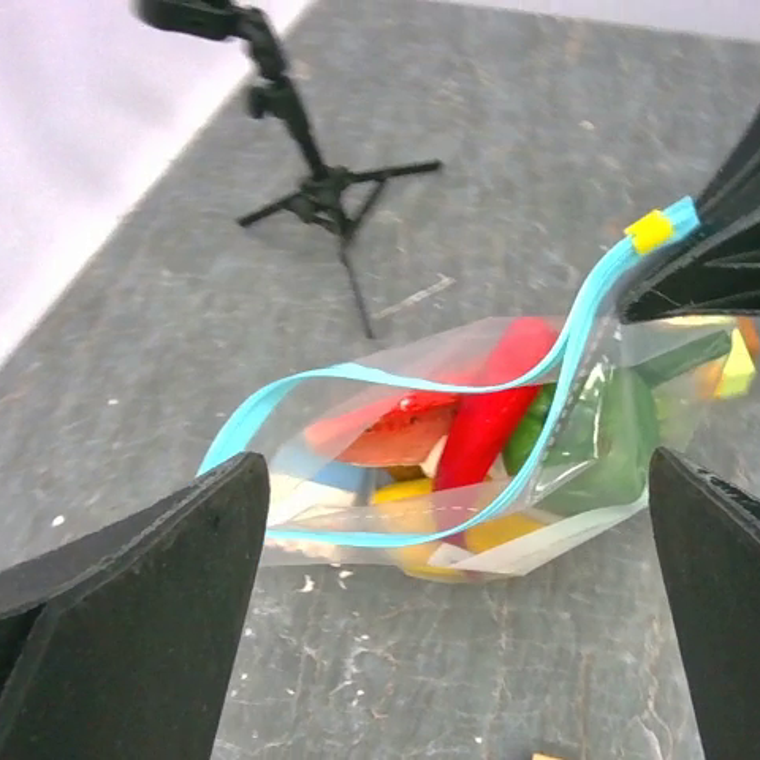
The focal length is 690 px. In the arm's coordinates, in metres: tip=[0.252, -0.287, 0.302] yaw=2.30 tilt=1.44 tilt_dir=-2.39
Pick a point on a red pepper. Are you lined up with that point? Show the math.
Red pepper: pixel (490, 412)
Spot straight below the gripper: (553, 675)
Offset right in the picture ~ -0.005 m
Offset up in the picture ~ 0.066 m
Picture right, in the arm's axes = (cos(yaw), sin(yaw)) = (cos(2.30), sin(2.30)) = (-0.666, 0.746)
Picture up, in the arm's axes = (-sin(yaw), cos(yaw)) = (-0.746, -0.666)
Move = offset right * picture right + offset up * picture up = -0.005 * (-0.666, 0.746) + 0.066 * (-0.746, -0.666) = (-0.046, -0.048) m
New position = tip + move = (0.252, -0.287) + (-0.046, -0.048) = (0.206, -0.335) m
Length of the move = sqrt((-0.046)**2 + (-0.048)**2) = 0.066 m
Lined up (within 0.02 m)? 0.066 >= 0.02, so no
